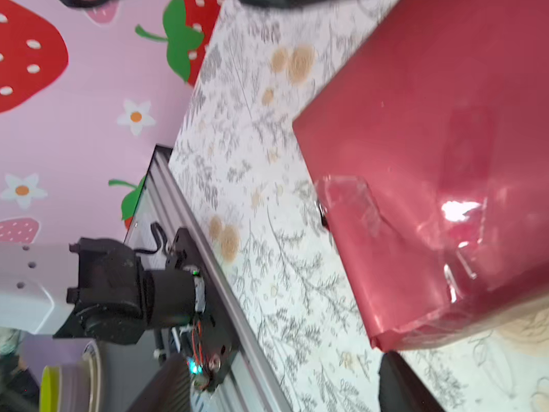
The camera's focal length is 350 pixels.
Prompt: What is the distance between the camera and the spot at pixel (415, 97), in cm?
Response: 14.6 cm

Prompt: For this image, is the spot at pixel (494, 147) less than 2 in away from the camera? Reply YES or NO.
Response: NO

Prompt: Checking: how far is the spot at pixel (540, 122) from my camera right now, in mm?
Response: 111 mm

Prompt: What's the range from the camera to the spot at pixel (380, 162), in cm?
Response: 15.8 cm

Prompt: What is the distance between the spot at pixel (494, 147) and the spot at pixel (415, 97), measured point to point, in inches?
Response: 1.5 in

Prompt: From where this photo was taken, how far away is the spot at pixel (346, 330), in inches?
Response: 10.3 in

